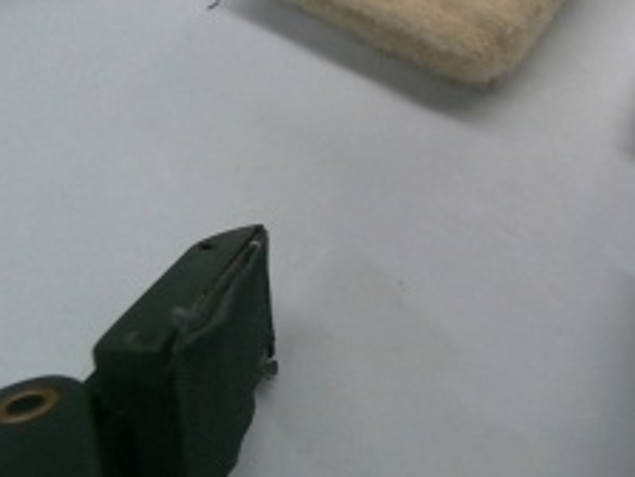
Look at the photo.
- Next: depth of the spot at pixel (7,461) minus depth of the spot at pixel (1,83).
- Estimated -92 millimetres.
